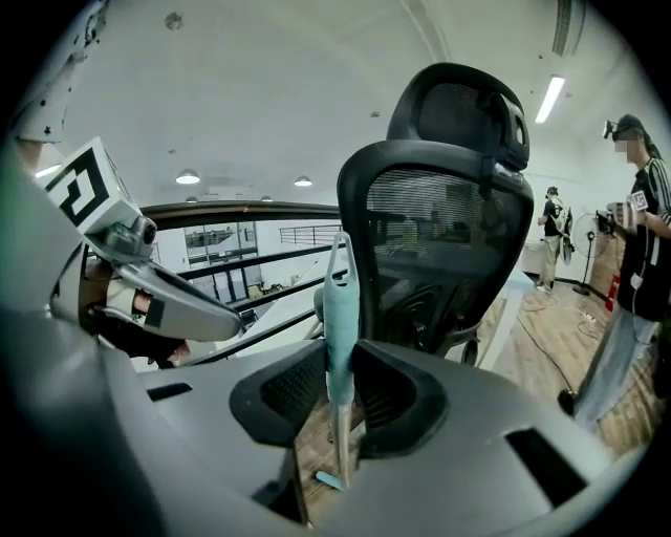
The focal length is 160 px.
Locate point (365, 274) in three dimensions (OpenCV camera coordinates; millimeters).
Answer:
(40, 18, 251)

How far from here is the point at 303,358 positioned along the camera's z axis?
0.082 m

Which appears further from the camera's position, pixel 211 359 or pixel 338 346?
pixel 211 359

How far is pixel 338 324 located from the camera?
0.101 meters

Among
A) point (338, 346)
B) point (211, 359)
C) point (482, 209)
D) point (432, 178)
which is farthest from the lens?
point (211, 359)

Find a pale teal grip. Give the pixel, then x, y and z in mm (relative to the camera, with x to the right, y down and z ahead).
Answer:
(339, 314), at (-1, 33, 100)

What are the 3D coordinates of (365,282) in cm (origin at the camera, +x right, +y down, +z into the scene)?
(4.2, 3.2, 26.0)

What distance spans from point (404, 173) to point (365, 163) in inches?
2.13

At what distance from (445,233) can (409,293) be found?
13.4cm

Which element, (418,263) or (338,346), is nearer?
(338,346)

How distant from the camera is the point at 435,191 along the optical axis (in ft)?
0.672

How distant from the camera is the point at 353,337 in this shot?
4.11 inches

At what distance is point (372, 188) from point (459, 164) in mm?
136

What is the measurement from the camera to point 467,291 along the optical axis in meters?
0.349

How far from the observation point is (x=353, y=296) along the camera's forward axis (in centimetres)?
10.3

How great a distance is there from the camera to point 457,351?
30.1 cm

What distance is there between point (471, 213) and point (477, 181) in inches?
2.73

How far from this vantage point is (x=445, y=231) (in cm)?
25.0
